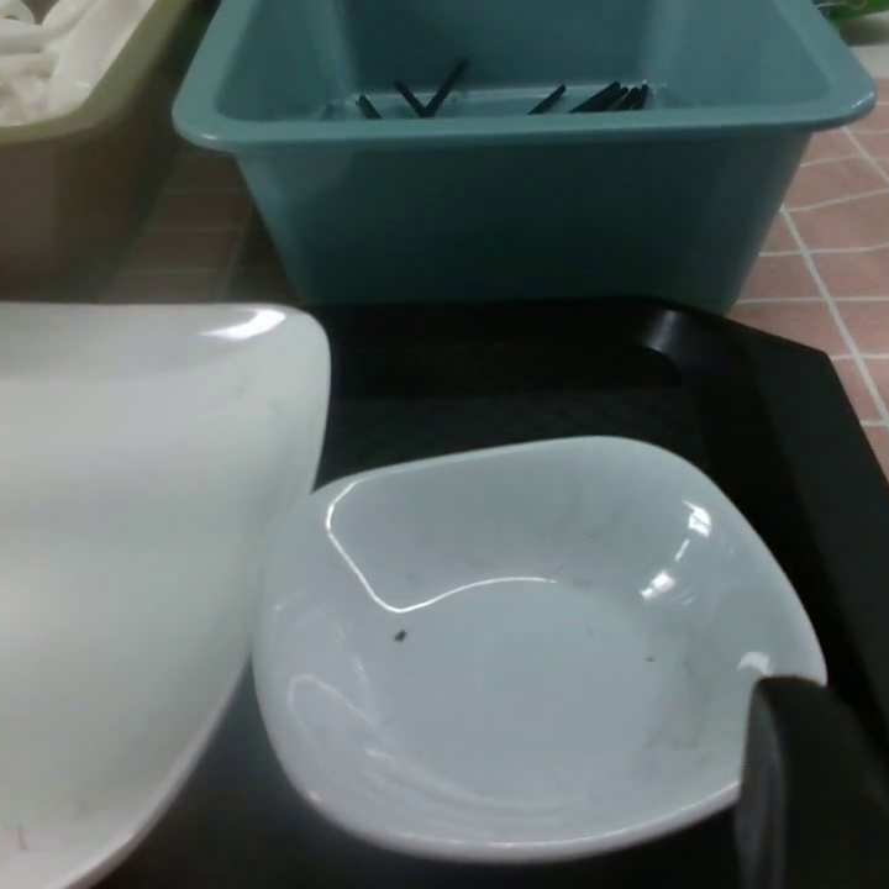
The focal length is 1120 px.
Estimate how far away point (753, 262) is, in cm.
41.5
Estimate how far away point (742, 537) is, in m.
0.29
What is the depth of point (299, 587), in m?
0.29
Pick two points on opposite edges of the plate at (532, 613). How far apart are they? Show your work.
Real span ≈ 13.0 cm
Opposite edges: (261, 702), (800, 604)
Apparent span = √((800 - 261)² + (702 - 604)²) = 548 px
